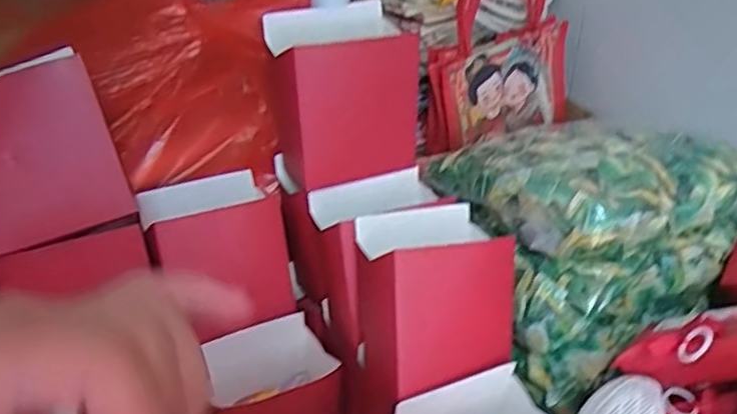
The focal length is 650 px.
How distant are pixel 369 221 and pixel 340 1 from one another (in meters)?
0.264

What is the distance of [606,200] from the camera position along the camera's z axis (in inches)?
30.98

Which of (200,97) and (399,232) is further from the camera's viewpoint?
(200,97)

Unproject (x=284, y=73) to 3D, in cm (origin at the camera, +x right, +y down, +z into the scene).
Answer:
(-9.5, -15.2, 74.2)

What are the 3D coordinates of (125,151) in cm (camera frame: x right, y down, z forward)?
(-29.8, -6.8, 80.4)

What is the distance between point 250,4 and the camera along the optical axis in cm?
74.1

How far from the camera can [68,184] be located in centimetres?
74.8

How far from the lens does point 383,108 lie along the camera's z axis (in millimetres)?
751

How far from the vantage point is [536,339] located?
77.3cm

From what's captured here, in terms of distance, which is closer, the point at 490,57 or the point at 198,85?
the point at 198,85

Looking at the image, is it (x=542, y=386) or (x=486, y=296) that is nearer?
(x=486, y=296)

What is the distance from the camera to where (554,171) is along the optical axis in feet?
2.716

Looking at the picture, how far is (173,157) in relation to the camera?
2.670ft

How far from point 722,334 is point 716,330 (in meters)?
0.011

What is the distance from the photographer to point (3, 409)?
0.160m

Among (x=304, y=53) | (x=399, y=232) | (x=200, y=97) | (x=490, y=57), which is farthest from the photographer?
(x=490, y=57)

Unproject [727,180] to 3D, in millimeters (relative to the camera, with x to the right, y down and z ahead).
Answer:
(471, -35, 857)

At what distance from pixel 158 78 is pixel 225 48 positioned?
8.6 cm

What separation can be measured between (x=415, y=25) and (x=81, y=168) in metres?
0.592

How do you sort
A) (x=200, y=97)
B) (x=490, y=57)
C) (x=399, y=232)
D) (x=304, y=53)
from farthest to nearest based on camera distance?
(x=490, y=57)
(x=200, y=97)
(x=399, y=232)
(x=304, y=53)

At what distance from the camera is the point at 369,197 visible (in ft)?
2.673

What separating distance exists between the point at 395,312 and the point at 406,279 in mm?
38

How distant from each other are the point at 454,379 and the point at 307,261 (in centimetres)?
24.2
